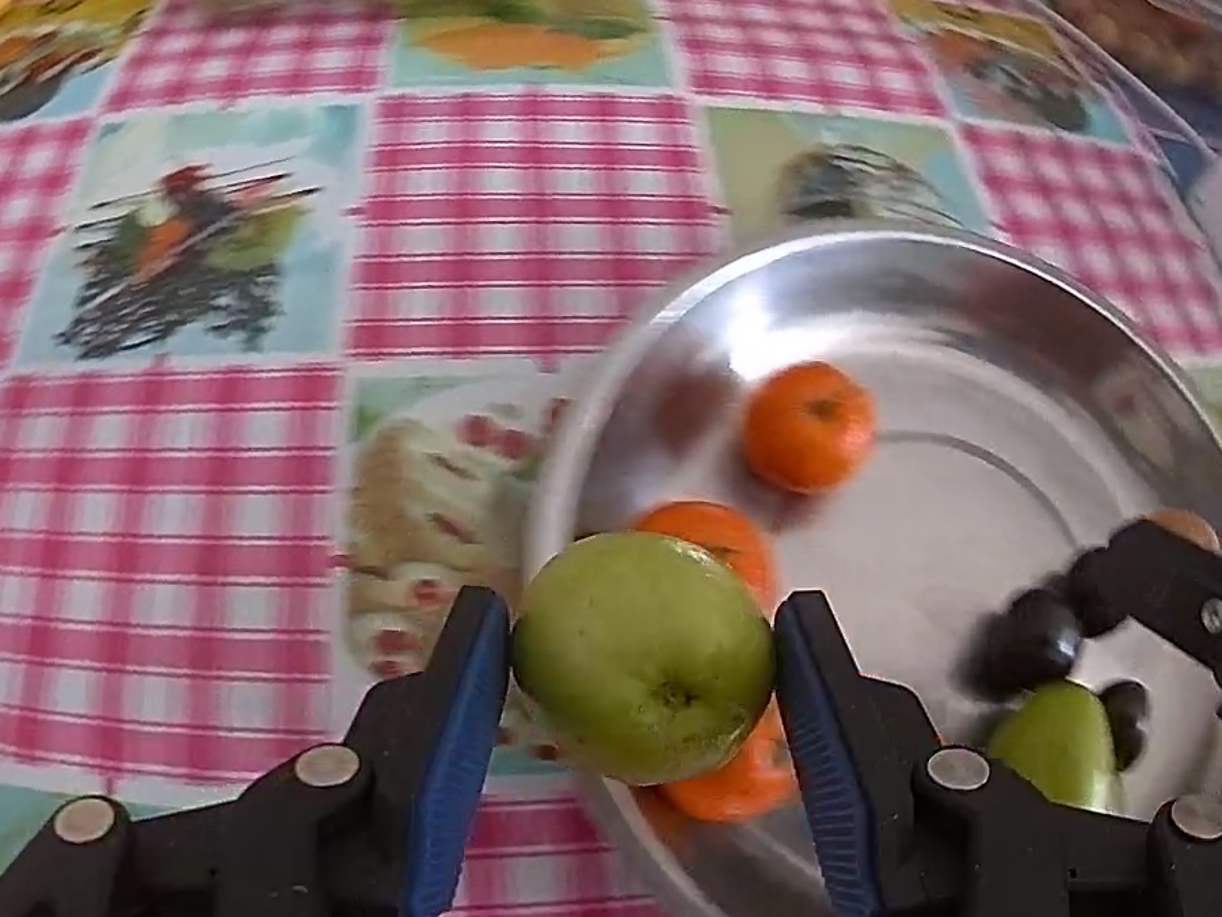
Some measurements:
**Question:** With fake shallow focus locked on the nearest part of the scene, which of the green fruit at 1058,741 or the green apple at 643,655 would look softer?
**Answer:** The green fruit.

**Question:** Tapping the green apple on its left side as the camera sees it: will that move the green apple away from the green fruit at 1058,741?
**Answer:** No.

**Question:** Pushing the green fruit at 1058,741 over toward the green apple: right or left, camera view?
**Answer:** Left.

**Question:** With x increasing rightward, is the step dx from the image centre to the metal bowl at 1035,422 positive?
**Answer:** Yes.

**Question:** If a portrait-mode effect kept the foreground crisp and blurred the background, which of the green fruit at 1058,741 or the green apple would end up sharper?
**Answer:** The green apple.

